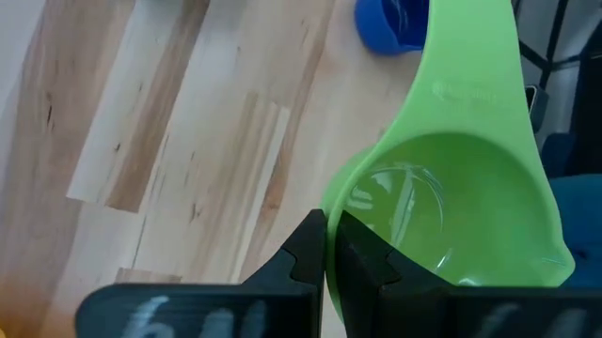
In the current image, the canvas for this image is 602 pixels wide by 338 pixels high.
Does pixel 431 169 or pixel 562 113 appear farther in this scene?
pixel 562 113

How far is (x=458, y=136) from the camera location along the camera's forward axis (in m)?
0.101

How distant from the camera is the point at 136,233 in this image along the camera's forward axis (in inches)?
8.58

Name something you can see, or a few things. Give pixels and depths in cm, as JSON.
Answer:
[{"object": "handle", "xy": [471, 56], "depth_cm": 9.9}]

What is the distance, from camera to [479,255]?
122 millimetres

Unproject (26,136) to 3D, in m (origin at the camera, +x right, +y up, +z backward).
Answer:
(-0.173, 0.022, -0.188)

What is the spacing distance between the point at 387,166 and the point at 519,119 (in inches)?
1.88

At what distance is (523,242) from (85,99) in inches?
9.95

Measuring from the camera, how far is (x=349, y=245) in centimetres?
7.8

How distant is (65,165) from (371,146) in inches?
9.59

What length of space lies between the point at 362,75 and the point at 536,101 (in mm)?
192

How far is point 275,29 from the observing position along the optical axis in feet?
0.820

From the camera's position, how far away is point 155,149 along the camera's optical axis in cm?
21.9

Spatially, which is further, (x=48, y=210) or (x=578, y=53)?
(x=578, y=53)

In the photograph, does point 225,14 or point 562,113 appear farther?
point 562,113

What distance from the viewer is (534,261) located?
0.107 metres

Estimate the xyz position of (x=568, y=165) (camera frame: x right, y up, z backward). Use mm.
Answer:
(879, 19, -998)

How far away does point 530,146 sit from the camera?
3.91 inches
